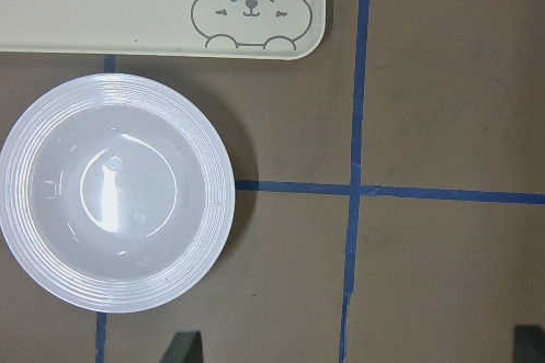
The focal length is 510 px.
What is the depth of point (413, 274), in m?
0.504
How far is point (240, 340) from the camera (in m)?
0.510
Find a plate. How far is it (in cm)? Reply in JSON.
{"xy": [115, 180], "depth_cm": 49.8}
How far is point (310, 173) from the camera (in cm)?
50.1
